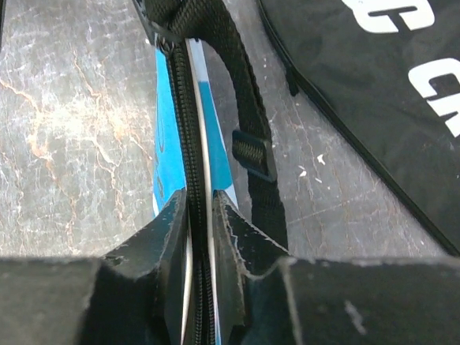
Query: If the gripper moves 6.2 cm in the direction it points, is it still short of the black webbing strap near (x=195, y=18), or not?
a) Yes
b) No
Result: b
